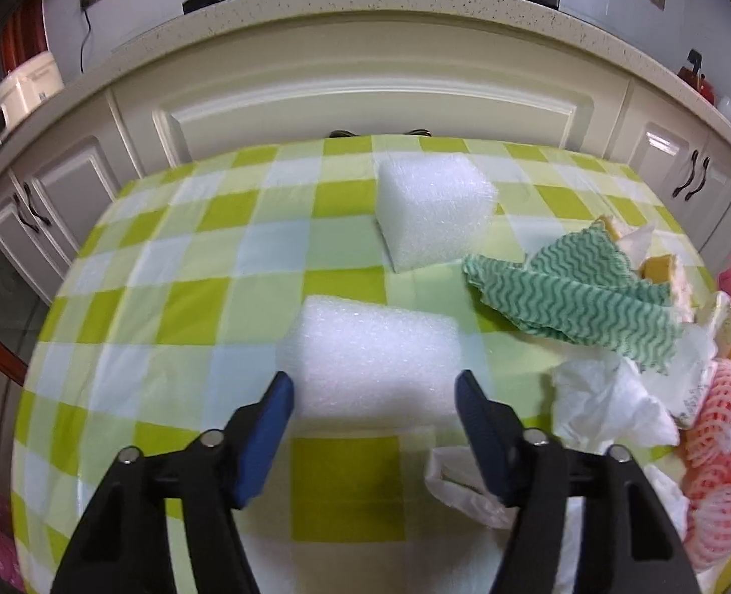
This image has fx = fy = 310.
the green checked tablecloth near column 186, row 282 vs the white foam block near column 377, row 356 nearer: The white foam block
camera distance pixel column 466, row 319 minus the green wavy cloth near column 577, row 291: 58 millimetres
lens-to-pixel column 234, row 360 distance: 176 millimetres
pixel column 251, row 271 range from camera: 218 millimetres
spatial distance the white foam block near column 377, row 356 to the green checked tablecloth near column 186, row 282: 179 millimetres
